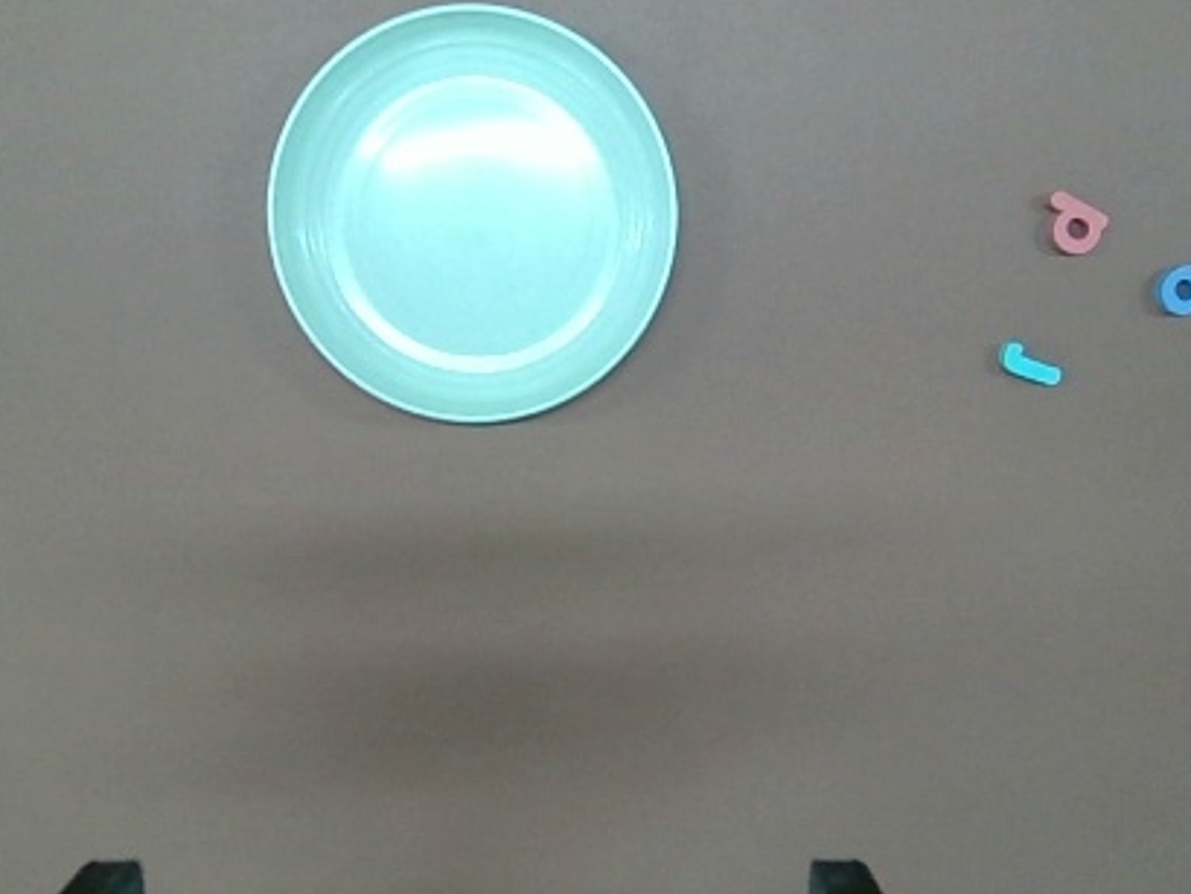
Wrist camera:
Would you mind estimating how wide the green plate at [473, 211] is?
Answer:
19.8cm
I'd like the distance from the camera to the green plate at [473, 211].
Answer:
56.1cm
